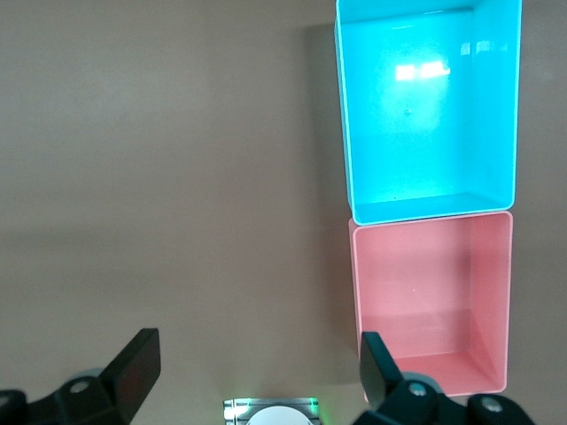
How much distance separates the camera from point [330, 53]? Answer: ~55.2 cm
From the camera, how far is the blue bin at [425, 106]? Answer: ~56.8 cm
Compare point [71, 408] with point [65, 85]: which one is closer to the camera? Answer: point [71, 408]
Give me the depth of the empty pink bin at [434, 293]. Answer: ~64.1 cm
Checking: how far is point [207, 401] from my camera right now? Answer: ~70.4 cm
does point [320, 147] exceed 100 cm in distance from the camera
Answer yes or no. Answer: no
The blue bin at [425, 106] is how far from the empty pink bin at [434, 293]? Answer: ~34.0 cm
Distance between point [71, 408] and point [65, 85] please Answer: ~62.6 cm
